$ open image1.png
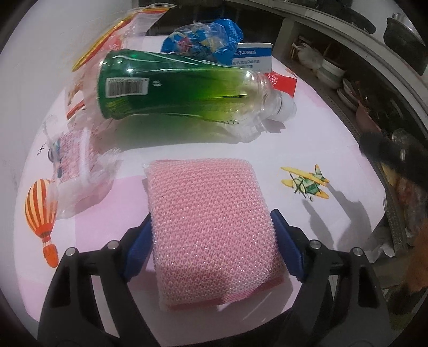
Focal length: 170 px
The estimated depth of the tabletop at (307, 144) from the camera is 7.8 inches.
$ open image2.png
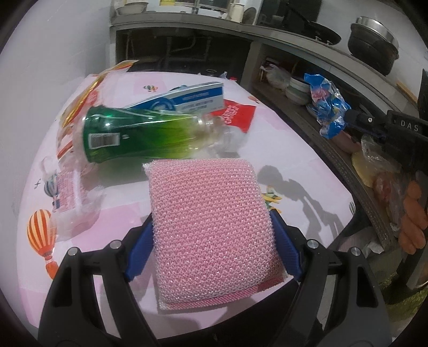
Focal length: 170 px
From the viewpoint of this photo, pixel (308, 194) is 9.2 inches away.
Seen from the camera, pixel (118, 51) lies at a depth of 32.9 inches.
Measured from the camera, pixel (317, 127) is 28.0 inches away.
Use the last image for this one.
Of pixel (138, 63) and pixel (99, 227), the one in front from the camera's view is pixel (99, 227).
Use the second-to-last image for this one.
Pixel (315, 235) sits 5.1 inches from the camera.
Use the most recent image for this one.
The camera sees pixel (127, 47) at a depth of 39.2 inches.
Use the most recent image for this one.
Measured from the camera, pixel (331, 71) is 18.7 inches away.
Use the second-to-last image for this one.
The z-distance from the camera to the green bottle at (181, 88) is 4.8 inches.
